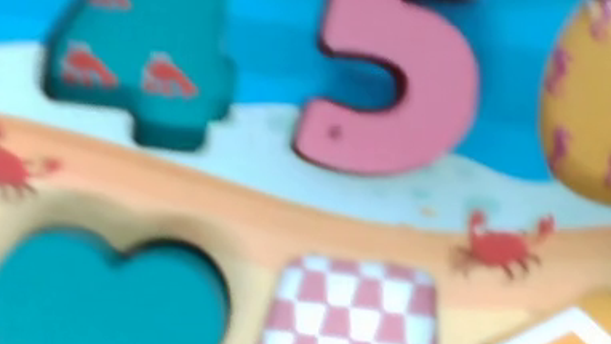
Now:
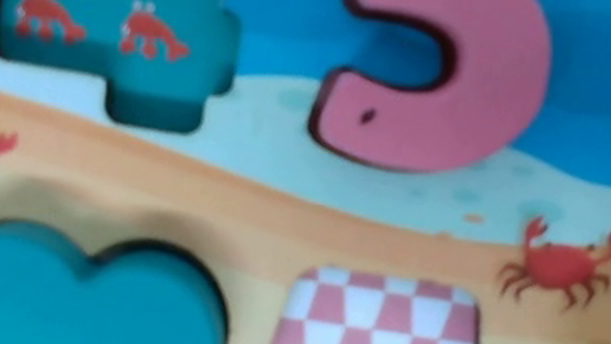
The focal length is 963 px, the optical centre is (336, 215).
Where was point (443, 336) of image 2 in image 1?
[408, 311]
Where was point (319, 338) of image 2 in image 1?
[306, 315]
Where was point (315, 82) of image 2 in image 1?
[295, 108]
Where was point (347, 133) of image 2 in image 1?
[321, 147]
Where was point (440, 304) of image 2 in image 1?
[405, 285]
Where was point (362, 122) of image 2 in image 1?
[332, 138]
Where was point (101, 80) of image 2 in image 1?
[128, 114]
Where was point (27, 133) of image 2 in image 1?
[71, 157]
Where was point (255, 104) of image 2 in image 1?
[248, 127]
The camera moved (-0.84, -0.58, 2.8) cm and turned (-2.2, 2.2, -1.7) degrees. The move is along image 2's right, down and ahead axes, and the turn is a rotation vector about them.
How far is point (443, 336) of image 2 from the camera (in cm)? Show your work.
Match in image 1: (408, 311)
Lens distortion: small
With the camera's turn undone = (408, 311) rotated by (2.2, -2.2, 1.7) degrees = (368, 275)
Shift in x = 368 − 443 = -75 px
Pixels from centre = 368 − 336 = 32 px
Depth = (focal length × move right − pixels from centre × move ahead) ÷ shift = (963 × (-0.84) − 32 × 2.8) ÷ (-75) = (-808.92 − 89.6) ÷ (-75) = -898.52 ÷ (-75) = 12.0 cm
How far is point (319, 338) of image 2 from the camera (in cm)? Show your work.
Match in image 1: (306, 315)
Lens distortion: small
With the camera's turn undone = (306, 315) rotated by (2.2, -2.2, 1.7) degrees = (267, 276)
Shift in y = 276 − 338 = -62 px
Pixels from centre = 276 − 215 = 61 px
Depth = (focal length × move down − pixels from centre × move ahead) ÷ shift = (963 × (-0.58) − 61 × 2.8) ÷ (-62) = (-558.54 − 170.8) ÷ (-62) = -729.34 ÷ (-62) = 11.8 cm
